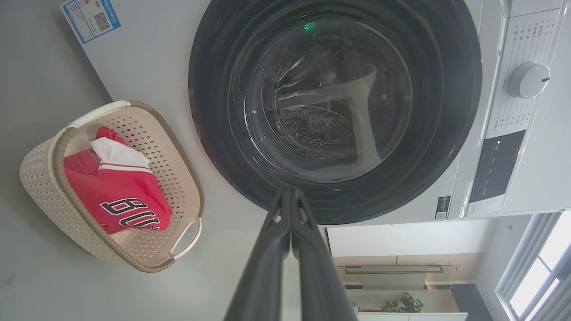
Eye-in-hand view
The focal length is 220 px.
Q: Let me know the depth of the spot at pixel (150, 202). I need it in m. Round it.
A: 0.35 meters
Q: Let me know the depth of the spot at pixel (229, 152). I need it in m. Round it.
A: 0.41 meters
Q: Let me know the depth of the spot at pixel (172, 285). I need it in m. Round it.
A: 0.56 meters
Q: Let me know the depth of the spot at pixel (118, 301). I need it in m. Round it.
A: 0.41 meters
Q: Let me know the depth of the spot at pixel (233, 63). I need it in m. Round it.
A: 0.36 meters
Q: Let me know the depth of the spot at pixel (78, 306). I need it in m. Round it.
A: 0.34 meters
